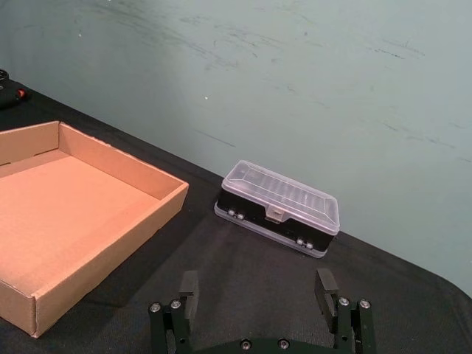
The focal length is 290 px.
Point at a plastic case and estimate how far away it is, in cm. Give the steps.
Pixel: (274, 206)
Opposite edges: (222, 184), (337, 232)
Size in the image = √((337 - 222)² + (232 - 184)²) = 125 px
Physical size ≈ 14.9 cm
Distance from the camera = focal length × physical size / size in the image = 290 × 14.9 / 125 = 34.6 cm
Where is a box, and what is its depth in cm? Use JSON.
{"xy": [82, 203], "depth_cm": 31.7}
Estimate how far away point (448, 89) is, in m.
0.55
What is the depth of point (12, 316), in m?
0.19
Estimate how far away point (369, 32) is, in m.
0.56
